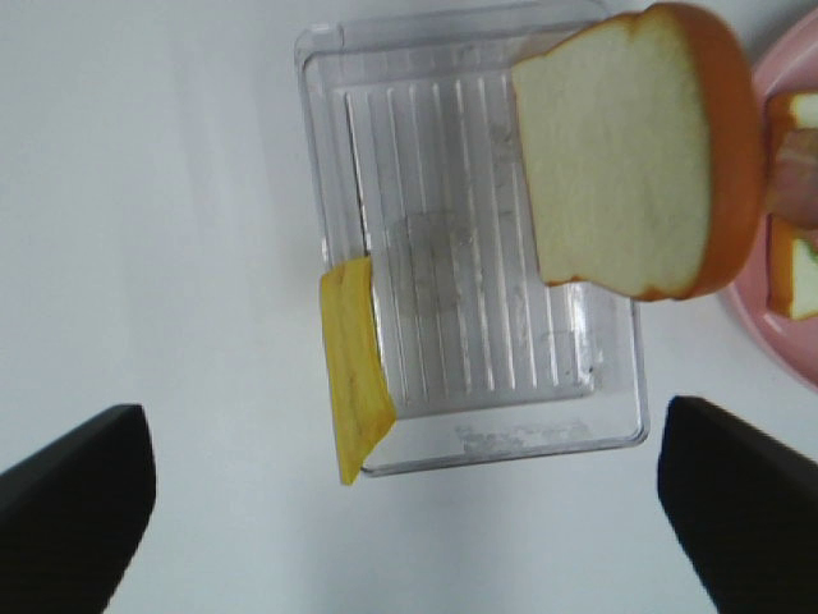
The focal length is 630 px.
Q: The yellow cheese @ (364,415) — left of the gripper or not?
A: Yes
